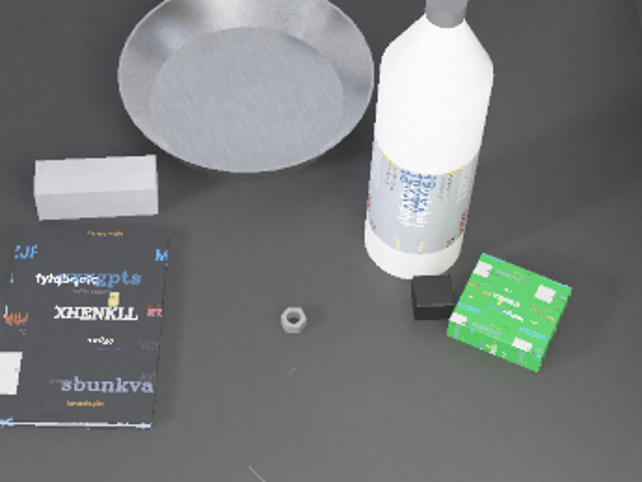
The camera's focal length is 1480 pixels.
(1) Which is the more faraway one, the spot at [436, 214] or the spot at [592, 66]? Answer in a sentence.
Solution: Between the spot at [436, 214] and the spot at [592, 66], the greater distance from the camera belongs to the spot at [592, 66].
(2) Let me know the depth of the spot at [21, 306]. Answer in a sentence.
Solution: Looking through the camera, the spot at [21, 306] is about 1.27 meters away.
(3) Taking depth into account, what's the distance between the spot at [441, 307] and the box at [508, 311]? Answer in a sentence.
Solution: The distance from the spot at [441, 307] to the box at [508, 311] is 0.06 meters.
